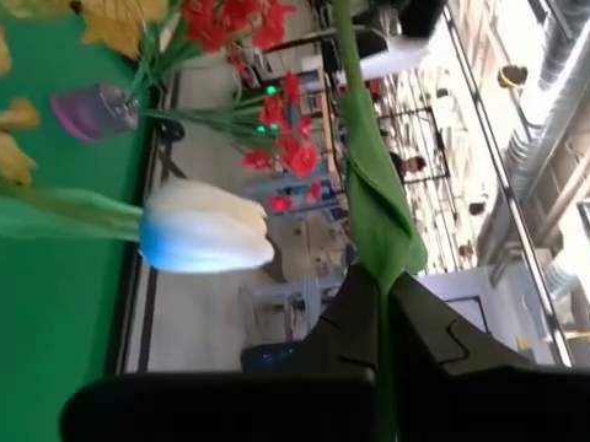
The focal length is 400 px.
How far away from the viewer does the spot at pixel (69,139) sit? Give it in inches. Roughly 19.9 inches.
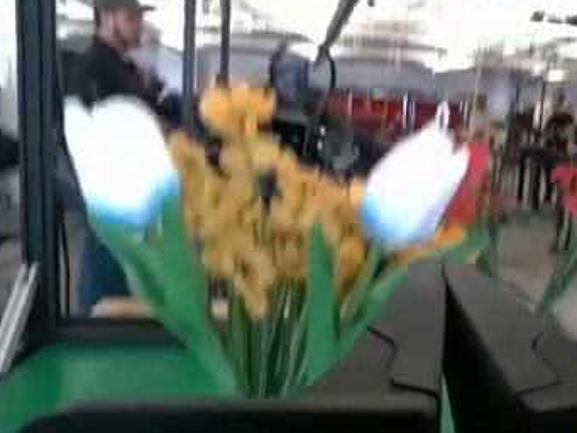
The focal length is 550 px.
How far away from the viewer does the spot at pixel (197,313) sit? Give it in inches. Roughly 9.6 inches.
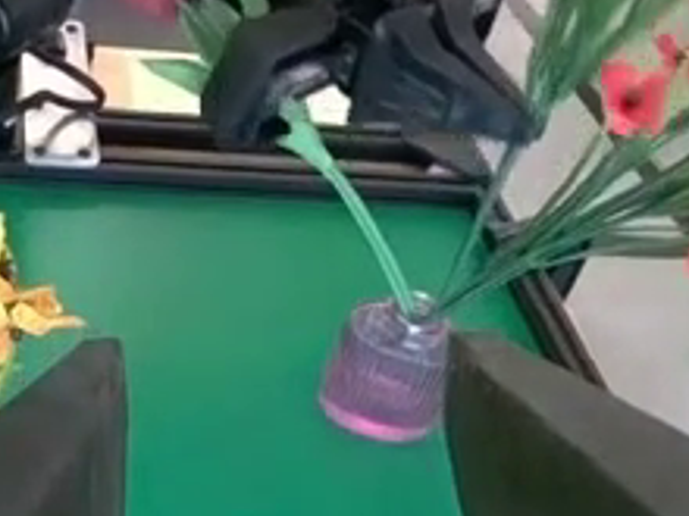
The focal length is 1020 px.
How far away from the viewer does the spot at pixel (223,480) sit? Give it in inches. Roughly 21.3 inches.
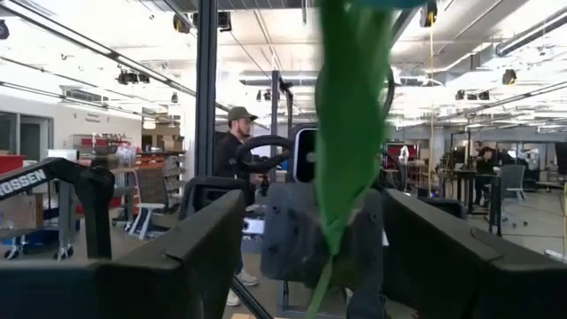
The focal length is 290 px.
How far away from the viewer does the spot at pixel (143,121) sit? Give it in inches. Roughly 202.5 inches.
